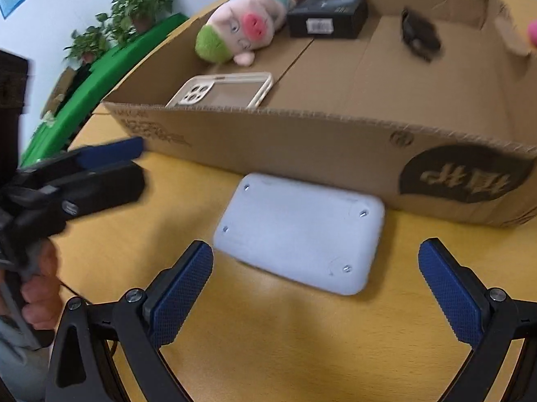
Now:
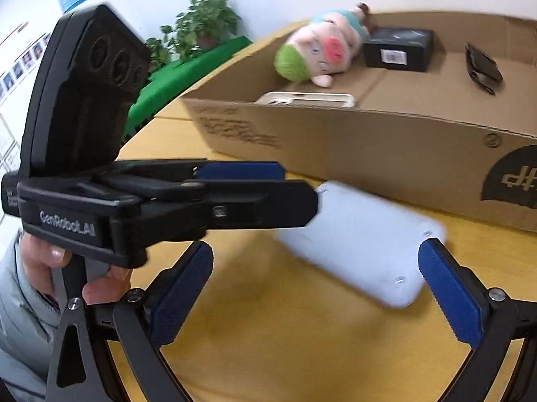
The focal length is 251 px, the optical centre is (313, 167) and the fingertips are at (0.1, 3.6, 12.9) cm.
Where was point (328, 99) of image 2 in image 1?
[248, 81]
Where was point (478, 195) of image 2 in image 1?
[396, 189]
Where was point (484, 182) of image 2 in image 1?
[400, 178]
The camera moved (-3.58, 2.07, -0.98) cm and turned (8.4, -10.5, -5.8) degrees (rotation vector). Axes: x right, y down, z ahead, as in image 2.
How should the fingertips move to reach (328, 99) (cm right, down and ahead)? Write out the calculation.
In image 1: (248, 81)
Lens distortion: too large to triangulate
Depth by eye ~ 32.1 cm
Right of the camera ~ 1.9 cm
Down from the camera ~ -8.9 cm
Offset = (right, down, depth) - fingertips = (1.9, -8.9, 32.1) - (0.1, 3.6, 12.9) = (1.8, -12.5, 19.2) cm
Would the fingertips close on that exact spot? no
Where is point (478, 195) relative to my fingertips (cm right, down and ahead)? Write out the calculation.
In image 1: (396, 189)
Lens distortion: too large to triangulate
Depth by eye ~ 13.5 cm
Right of the camera ~ 10.5 cm
Down from the camera ~ 1.8 cm
Offset = (right, down, depth) - fingertips = (10.5, 1.8, 13.5) - (0.1, 3.6, 12.9) = (10.4, -1.8, 0.6) cm
Would the fingertips close on that exact spot? no
